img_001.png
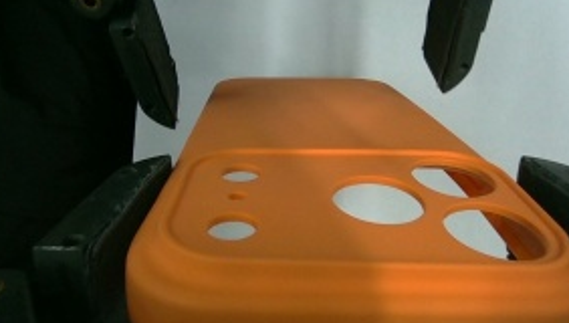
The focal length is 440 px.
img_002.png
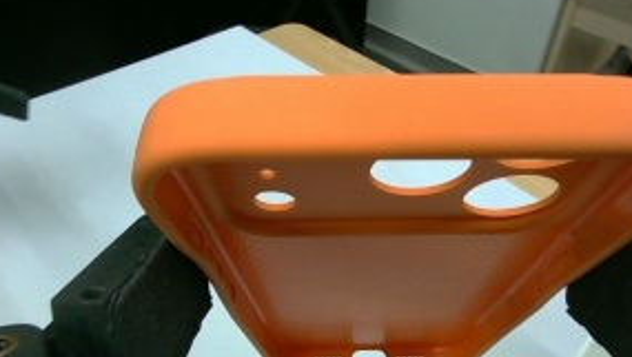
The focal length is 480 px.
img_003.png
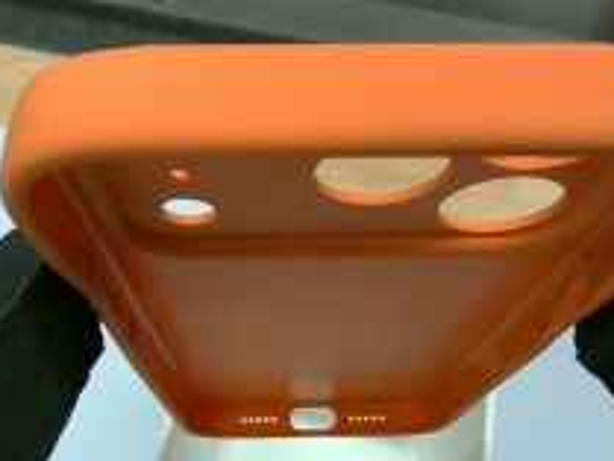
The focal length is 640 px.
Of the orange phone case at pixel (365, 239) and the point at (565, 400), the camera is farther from the point at (565, 400).
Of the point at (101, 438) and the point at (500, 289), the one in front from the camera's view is the point at (500, 289).
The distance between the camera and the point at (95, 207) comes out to 6.9 cm.
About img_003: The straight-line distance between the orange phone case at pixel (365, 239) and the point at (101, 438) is 23.8 cm.
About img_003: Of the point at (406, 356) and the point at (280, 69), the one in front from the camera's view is the point at (280, 69).
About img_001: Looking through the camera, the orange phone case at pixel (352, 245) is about 6.3 cm away.
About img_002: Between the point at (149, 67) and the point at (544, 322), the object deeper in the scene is the point at (149, 67).
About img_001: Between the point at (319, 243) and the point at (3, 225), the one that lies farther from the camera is the point at (3, 225).
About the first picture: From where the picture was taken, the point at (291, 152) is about 9.3 cm away.
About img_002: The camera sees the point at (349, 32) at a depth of 165.9 cm.
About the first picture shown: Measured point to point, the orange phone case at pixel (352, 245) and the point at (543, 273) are 2.8 cm apart.
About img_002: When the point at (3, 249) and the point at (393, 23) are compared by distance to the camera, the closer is the point at (3, 249).
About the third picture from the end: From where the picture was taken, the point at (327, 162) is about 8.9 cm away.
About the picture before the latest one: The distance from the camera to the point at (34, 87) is 111.4 cm.
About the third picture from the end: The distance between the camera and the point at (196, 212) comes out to 7.1 cm.
